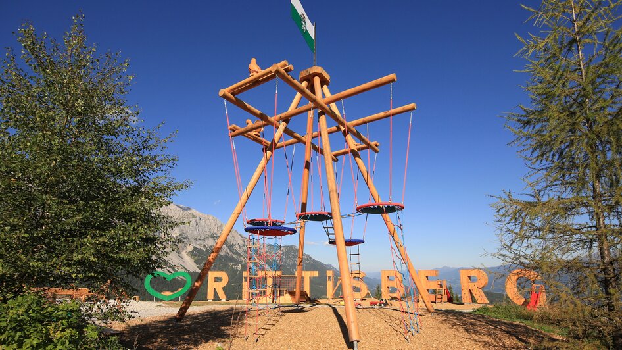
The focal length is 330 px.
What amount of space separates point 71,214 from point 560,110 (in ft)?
35.3

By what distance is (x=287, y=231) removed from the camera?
35.7ft

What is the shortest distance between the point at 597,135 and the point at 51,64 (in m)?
12.4

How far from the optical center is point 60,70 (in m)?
8.06

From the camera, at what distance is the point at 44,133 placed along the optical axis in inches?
277

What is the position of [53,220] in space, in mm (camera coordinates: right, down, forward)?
(-5370, 940, 6812)

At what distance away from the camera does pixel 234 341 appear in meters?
9.28

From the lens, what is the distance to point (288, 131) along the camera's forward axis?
14.1 metres

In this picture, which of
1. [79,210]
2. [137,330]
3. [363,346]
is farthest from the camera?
[137,330]

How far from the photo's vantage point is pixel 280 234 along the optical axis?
1114 centimetres

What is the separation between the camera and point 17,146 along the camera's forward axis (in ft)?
22.4

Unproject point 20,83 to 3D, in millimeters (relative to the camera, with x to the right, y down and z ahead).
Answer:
(-6778, -2126, 7625)

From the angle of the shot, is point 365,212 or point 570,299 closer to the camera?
point 570,299

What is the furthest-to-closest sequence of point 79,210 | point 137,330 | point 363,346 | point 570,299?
point 137,330
point 363,346
point 79,210
point 570,299

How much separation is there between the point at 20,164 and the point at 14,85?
2.45 m

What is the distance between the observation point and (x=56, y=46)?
8188 mm

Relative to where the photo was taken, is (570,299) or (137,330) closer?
(570,299)

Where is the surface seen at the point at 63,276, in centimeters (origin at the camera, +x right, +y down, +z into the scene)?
(-530, 217, 699)

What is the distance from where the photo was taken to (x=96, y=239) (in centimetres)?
678

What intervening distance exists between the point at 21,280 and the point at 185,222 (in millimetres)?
3394

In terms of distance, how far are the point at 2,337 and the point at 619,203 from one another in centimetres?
1067

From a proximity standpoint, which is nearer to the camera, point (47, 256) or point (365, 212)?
point (47, 256)

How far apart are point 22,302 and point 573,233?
10.2 metres
